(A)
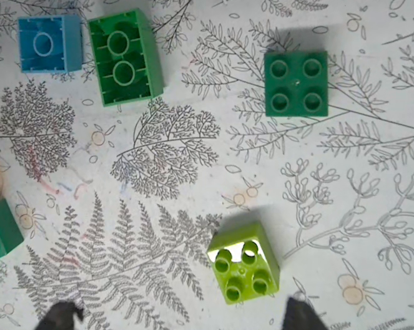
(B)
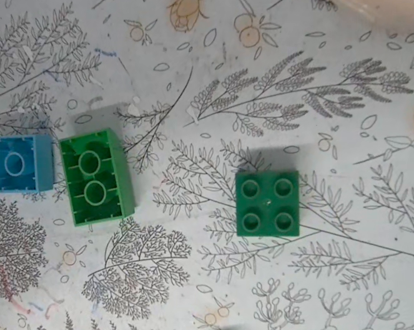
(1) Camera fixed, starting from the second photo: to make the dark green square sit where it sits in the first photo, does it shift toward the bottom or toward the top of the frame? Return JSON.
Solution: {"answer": "toward the top"}
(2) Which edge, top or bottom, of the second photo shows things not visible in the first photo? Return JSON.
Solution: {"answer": "top"}
